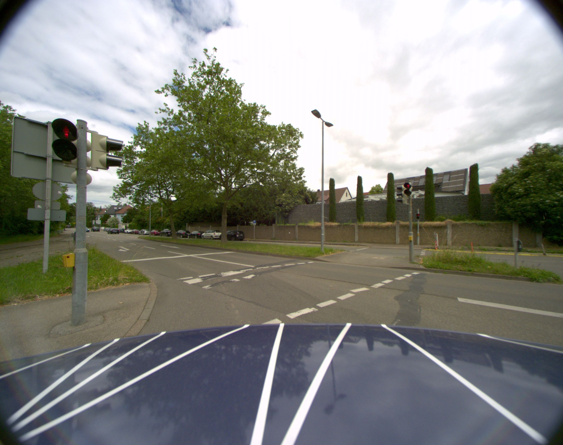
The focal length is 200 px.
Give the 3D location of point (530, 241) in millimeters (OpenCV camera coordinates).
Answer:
(19589, 1315, 15624)

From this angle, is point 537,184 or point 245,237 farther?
point 245,237

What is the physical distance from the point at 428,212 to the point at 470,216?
325 cm

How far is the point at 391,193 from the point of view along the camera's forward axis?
21995 mm

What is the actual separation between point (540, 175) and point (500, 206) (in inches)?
132

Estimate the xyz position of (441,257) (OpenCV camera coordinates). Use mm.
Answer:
(6068, 1261, 7558)

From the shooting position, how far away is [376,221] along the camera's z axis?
79.7 ft

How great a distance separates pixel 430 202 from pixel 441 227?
10.4ft

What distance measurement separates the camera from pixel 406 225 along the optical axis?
1957cm

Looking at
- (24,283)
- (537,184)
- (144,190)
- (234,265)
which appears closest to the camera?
(24,283)

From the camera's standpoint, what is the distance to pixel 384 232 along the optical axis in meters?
20.8

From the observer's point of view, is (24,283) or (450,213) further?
(450,213)

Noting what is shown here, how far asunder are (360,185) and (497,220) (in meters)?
12.8

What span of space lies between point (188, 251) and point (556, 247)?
27786 mm

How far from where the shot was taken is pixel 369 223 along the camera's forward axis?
21.7 metres

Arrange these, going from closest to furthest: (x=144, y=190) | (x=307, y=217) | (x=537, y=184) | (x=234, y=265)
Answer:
(x=234, y=265), (x=537, y=184), (x=144, y=190), (x=307, y=217)

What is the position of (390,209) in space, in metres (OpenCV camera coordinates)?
(12.05, -1.69, 22.06)

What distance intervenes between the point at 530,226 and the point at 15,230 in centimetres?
6110

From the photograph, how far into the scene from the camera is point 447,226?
18034 millimetres

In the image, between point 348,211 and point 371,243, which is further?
point 348,211

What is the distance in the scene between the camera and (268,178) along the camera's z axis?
15222 mm

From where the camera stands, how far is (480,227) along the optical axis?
17010mm

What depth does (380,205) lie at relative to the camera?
24.0 meters
